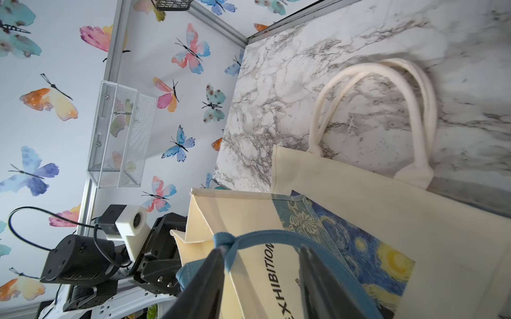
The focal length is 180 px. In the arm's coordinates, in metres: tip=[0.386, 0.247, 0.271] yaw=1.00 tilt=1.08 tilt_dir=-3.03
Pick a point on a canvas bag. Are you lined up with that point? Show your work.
Canvas bag: at (455, 238)
Going straight down, the gripper lands at: (397, 234)
Error right in the picture: about 0.057 m
Error up in the picture: about -0.002 m
Picture right, in the arm's axes = (cos(yaw), sin(yaw)) = (cos(1.00), sin(1.00)) = (0.540, 0.841)
Picture up, in the arm's axes = (-sin(yaw), cos(yaw)) = (-0.841, 0.540)
Move = error right * picture right + error up * picture up = 0.057 * (0.540, 0.841) + (-0.002) * (-0.841, 0.540) = (0.032, 0.047) m
Goal = tip + move = (0.386, 0.247) + (0.032, 0.047) = (0.418, 0.294) m
Length of the move = sqrt(0.032^2 + 0.047^2) = 0.057 m
Lined up (within 0.02 m)? 0.057 >= 0.02, so no
